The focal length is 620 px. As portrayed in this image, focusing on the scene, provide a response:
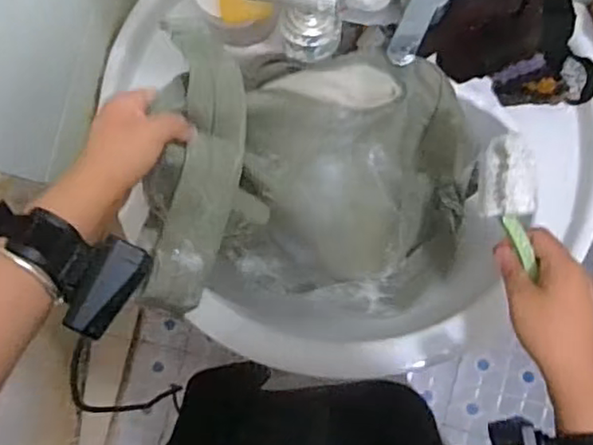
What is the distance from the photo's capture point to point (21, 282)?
1.301 ft

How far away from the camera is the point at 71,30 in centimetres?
58.0

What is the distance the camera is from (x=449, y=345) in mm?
639

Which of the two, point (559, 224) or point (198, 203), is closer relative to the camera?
point (198, 203)

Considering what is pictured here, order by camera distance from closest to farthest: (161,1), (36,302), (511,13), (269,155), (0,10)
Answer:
(36,302)
(0,10)
(269,155)
(511,13)
(161,1)

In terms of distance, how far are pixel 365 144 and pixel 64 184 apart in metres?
0.305

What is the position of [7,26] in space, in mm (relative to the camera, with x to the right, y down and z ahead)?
(-230, -156, 487)

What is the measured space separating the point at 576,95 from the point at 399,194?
7.71 inches

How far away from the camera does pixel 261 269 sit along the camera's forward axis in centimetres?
65.7

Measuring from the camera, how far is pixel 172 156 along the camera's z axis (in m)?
0.486

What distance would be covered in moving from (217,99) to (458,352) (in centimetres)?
35.3

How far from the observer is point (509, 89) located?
0.640 metres

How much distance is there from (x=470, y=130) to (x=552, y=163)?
0.296ft

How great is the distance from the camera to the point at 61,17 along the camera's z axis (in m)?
0.558

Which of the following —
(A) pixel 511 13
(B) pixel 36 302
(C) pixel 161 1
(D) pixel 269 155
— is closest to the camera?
(B) pixel 36 302

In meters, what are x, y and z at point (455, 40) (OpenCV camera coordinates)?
(0.165, -0.189, 0.651)

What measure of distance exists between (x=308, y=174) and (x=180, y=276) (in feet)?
0.541

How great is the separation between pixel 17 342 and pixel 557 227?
0.519m

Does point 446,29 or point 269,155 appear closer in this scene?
point 269,155

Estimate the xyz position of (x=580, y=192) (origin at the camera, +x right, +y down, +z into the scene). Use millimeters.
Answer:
(287, -30, 634)

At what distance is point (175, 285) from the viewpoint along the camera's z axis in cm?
50.6

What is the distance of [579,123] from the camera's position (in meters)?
0.639

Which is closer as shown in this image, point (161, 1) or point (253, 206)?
point (253, 206)
